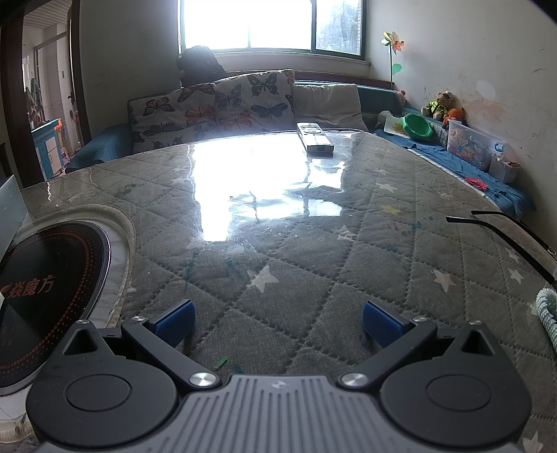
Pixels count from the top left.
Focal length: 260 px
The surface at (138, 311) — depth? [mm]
Around 152 mm.
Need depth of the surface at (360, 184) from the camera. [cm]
Around 30.8 cm.
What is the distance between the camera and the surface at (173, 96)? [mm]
Around 1403 mm.
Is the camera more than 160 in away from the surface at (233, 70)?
No.
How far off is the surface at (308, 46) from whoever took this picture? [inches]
Around 89.8 in.
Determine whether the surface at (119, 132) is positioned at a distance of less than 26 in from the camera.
No.
